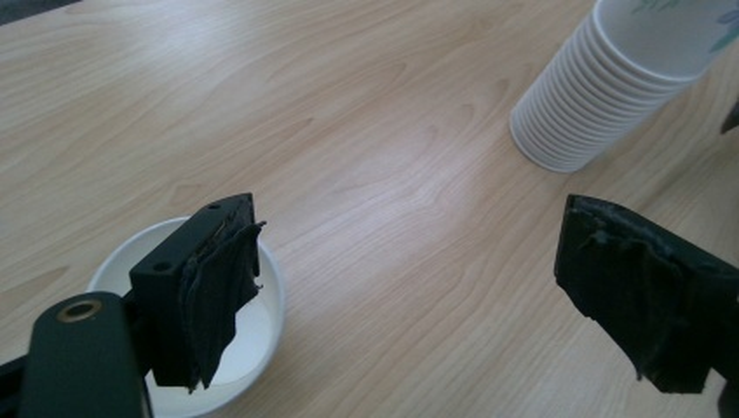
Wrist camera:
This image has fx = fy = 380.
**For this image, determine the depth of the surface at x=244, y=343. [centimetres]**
20.6

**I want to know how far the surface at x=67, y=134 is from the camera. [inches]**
9.6

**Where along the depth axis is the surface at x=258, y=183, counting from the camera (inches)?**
9.9

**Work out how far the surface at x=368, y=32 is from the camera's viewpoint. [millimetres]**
327

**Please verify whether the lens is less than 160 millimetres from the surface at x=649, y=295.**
Yes

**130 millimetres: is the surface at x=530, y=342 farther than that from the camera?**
Yes

